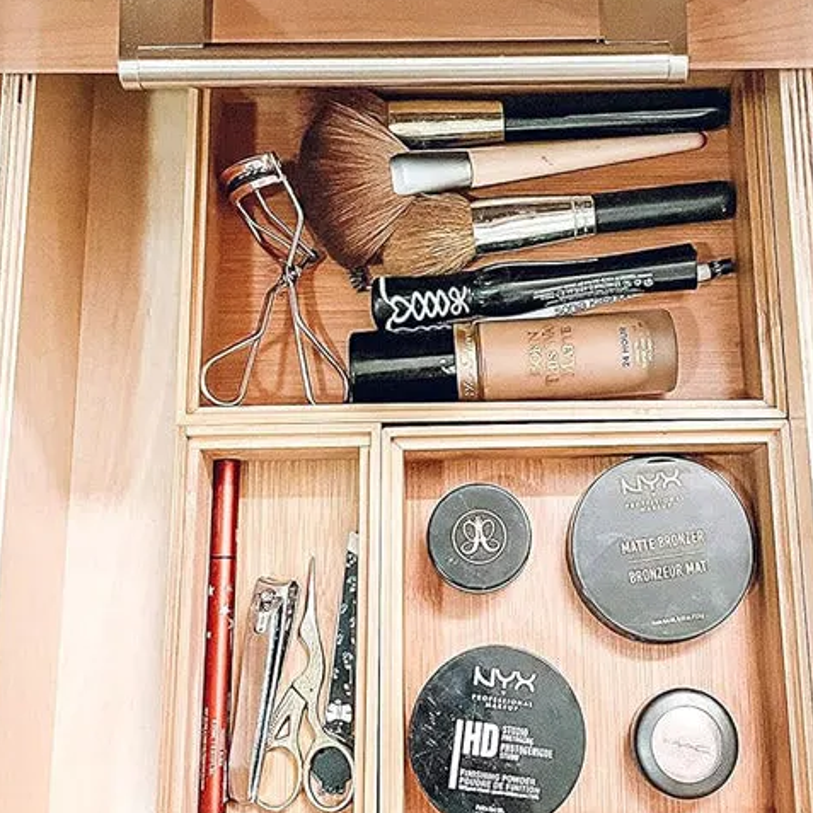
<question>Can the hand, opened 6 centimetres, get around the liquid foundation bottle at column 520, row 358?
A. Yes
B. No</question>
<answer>A. Yes</answer>
